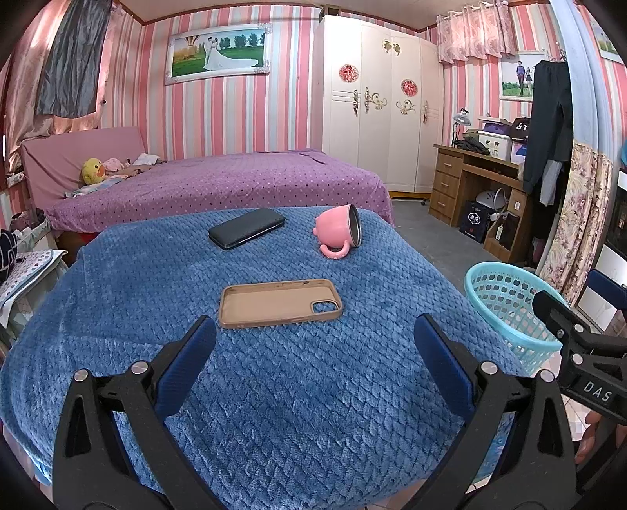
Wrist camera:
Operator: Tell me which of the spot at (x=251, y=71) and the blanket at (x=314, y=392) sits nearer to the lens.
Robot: The blanket at (x=314, y=392) sits closer.
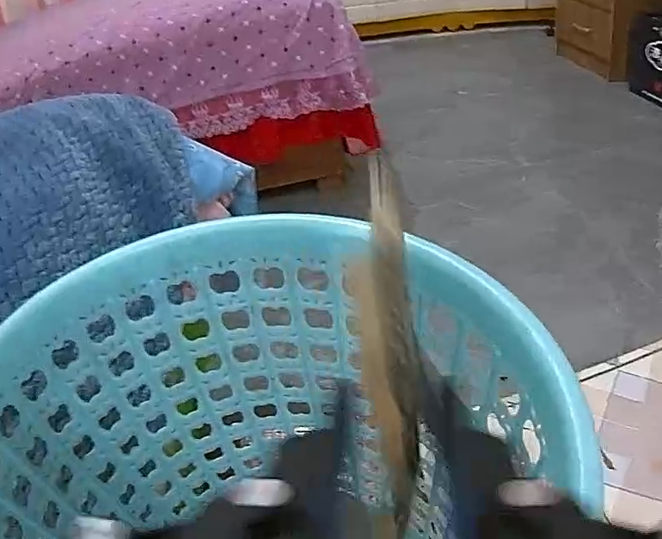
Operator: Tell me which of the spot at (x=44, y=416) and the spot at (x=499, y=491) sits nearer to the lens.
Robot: The spot at (x=499, y=491) sits closer.
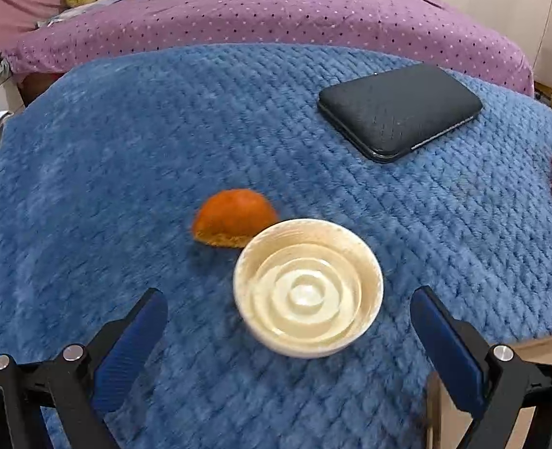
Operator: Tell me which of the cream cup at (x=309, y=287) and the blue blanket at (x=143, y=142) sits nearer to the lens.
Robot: The cream cup sits closer.
